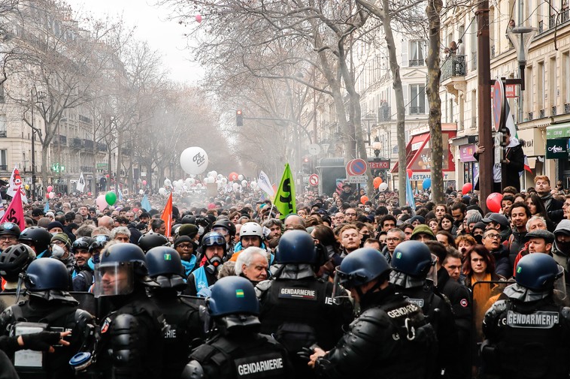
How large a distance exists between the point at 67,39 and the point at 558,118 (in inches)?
904

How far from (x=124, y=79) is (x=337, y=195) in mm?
33300

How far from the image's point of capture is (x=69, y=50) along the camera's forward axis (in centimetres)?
3925

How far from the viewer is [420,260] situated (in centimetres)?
508

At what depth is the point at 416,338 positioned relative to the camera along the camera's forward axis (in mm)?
4425

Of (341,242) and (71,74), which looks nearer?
(341,242)

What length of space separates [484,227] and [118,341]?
6558 millimetres

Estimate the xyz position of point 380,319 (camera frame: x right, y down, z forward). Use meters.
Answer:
(0.50, 0.67, 4.28)

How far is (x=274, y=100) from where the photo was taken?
55079 mm

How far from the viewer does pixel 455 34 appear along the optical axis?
40207 mm

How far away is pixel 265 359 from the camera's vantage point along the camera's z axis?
13.2ft

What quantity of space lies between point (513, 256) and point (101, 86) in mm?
40587

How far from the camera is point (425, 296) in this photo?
520cm

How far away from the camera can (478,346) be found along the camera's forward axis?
6066mm

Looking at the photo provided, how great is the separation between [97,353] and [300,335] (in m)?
1.27

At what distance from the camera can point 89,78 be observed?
4021 cm

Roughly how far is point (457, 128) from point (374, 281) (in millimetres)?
38390

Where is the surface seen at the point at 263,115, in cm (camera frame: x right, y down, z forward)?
(-188, -645, 7239)

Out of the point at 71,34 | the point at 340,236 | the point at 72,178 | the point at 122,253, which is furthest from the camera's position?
the point at 72,178

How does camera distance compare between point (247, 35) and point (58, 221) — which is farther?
point (247, 35)

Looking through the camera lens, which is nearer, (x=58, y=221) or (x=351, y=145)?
(x=58, y=221)

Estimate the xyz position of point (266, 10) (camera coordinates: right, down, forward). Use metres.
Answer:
(-0.51, -4.99, 23.00)

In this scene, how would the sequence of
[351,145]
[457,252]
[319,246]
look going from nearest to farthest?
1. [319,246]
2. [457,252]
3. [351,145]
